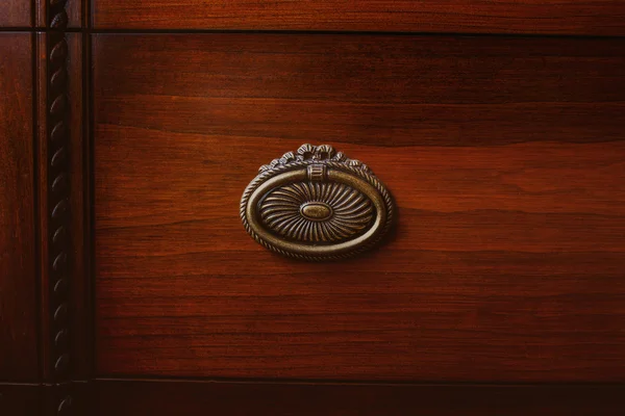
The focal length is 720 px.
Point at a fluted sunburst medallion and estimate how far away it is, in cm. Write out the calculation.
Pixel: (317, 205)
Edges: (241, 202), (394, 209)
Size in the image = √((394 − 241)² + (209 − 202)²) = 153 px
Physical size ≈ 8.5 cm
Depth = focal length × physical size ÷ size in the image = 720 × 8.5 ÷ 153 = 40.0 cm
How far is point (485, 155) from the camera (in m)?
0.400
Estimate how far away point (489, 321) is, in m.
0.408
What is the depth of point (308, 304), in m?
0.411
